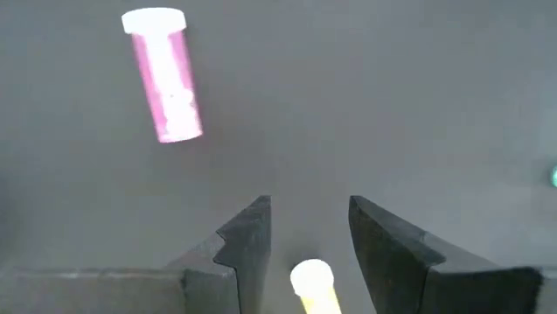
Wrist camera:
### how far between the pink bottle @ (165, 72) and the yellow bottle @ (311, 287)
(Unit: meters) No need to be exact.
Estimated: 0.16m.

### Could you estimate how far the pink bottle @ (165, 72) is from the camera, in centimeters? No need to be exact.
It's about 14cm away.

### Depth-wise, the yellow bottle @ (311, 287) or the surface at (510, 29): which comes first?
Looks like the yellow bottle @ (311, 287).

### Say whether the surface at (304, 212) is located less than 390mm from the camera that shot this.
yes

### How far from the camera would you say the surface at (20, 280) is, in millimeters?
Maybe 35mm.

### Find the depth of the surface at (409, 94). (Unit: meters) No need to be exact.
Around 0.20m.

